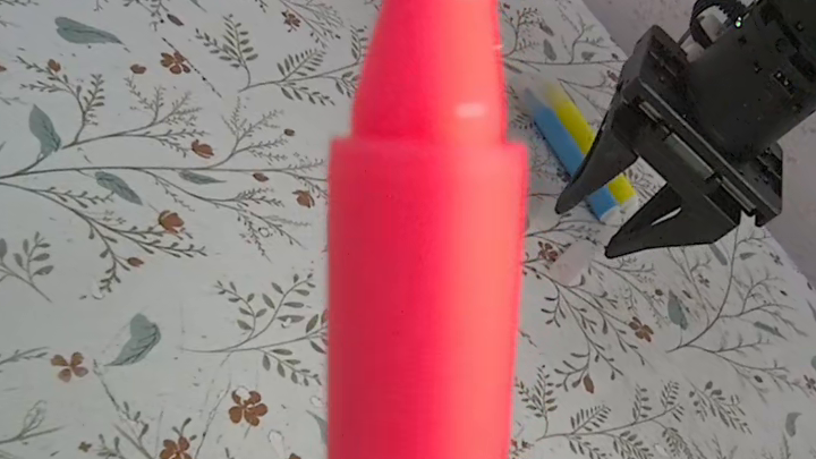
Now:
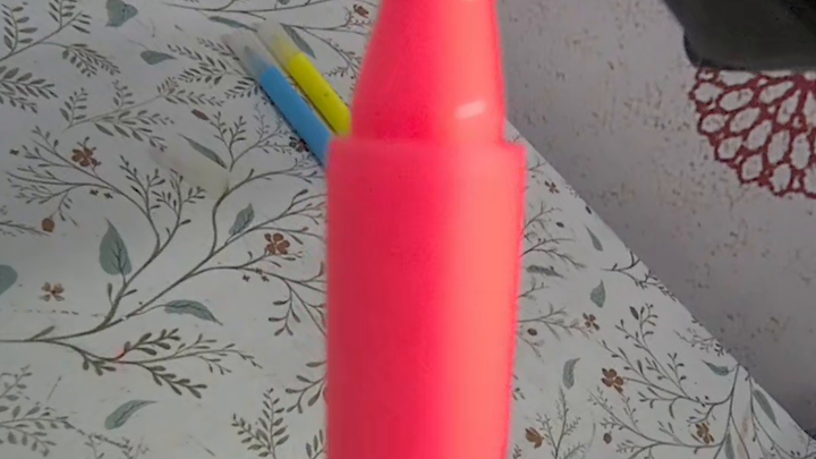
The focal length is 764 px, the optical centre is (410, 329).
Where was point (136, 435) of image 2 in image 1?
hidden
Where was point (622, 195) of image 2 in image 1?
out of view
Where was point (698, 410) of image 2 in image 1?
out of view
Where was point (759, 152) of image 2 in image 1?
out of view
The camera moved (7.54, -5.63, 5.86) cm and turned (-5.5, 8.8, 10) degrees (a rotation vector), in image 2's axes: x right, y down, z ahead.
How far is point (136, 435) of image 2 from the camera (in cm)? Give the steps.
Same point in image 1: hidden, so can't triangulate
Depth ≈ 32.0 cm
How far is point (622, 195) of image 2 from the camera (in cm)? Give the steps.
Same point in image 1: out of view, so can't triangulate
Depth ≈ 66.6 cm
